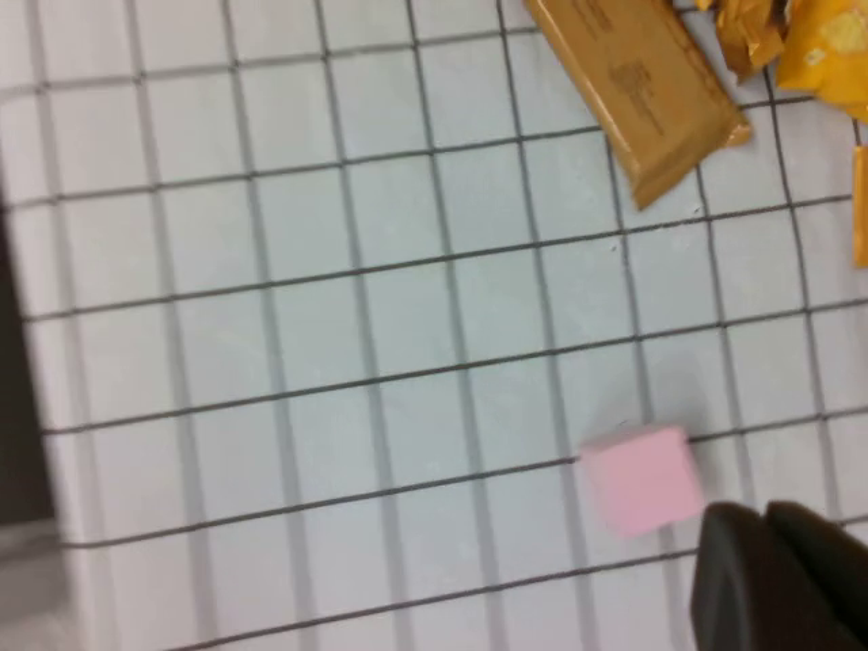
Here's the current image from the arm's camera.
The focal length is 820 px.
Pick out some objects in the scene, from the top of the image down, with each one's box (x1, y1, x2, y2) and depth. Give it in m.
- brown snack bar: [525, 0, 751, 209], 0.367 m
- yellow snack wrapper: [776, 0, 868, 122], 0.365 m
- yellow snack wrapper: [696, 0, 784, 81], 0.347 m
- yellow snack wrapper: [853, 146, 868, 267], 0.394 m
- pink cube: [582, 426, 705, 536], 0.341 m

